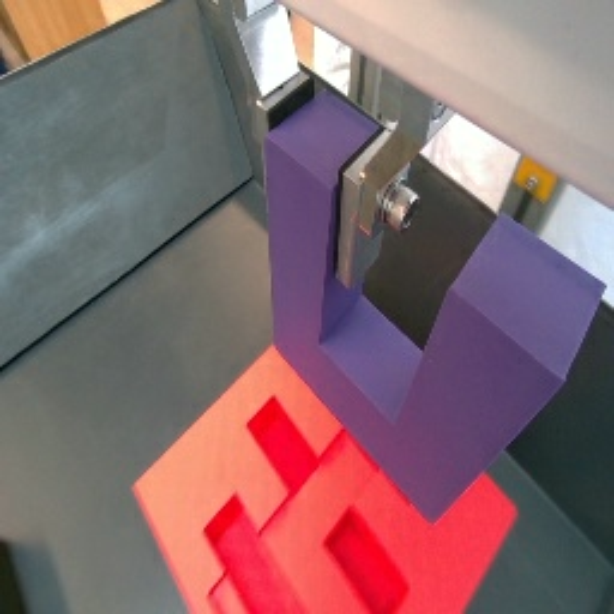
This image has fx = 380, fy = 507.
Depth reading at the spot at (221, 560)? Report lengths in inches. Roughly is fine. approx. 13 inches
In this picture, how far from the camera is the spot at (598, 212)? Report lengths in inches. Roughly is fine. approx. 15 inches
What depth would a depth sensor at the camera report for the spot at (159, 70)? Report lengths in inches. Roughly is fine. approx. 20 inches
The spot at (567, 564): less than 20 inches from camera? (Y/N) Y
What's the camera depth reading for the spot at (68, 236)? Report lengths in inches. Roughly is fine. approx. 18 inches
